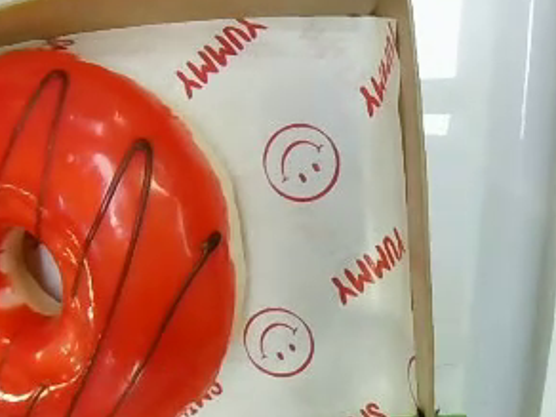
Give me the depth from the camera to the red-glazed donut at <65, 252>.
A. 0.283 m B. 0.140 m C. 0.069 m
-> B
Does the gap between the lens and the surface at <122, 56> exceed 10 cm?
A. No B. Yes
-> B
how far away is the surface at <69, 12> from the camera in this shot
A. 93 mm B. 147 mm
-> B
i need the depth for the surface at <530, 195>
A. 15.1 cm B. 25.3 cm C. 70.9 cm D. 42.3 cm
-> A
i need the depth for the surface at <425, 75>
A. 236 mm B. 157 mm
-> B
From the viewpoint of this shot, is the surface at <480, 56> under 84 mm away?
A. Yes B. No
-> B
